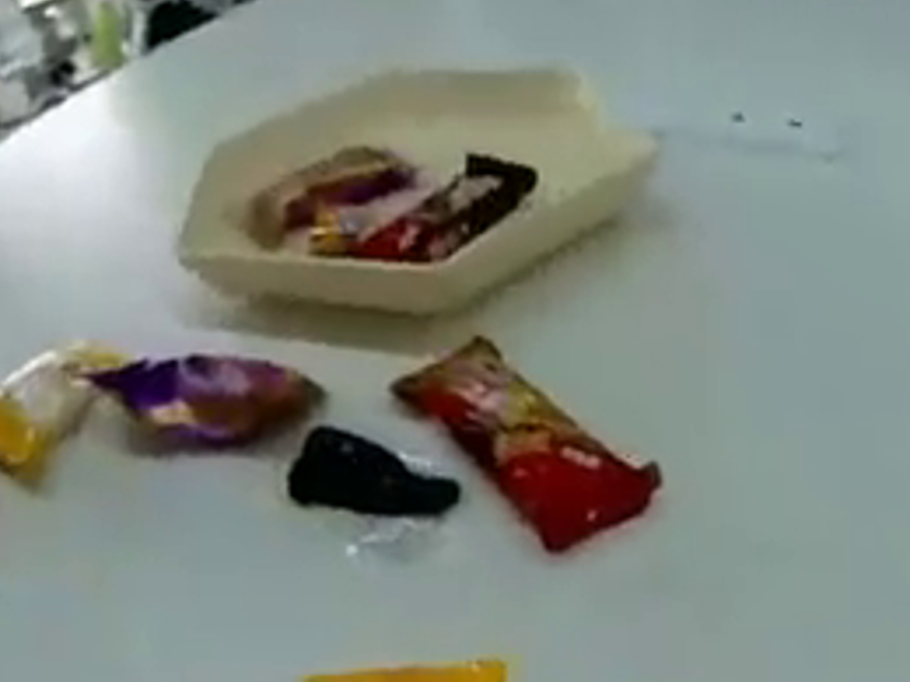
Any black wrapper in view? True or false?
true
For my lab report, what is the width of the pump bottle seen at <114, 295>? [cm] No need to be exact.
The camera can't see the pump bottle from here.
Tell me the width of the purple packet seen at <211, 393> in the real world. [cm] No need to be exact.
3 cm
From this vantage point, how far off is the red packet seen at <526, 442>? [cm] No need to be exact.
20 cm
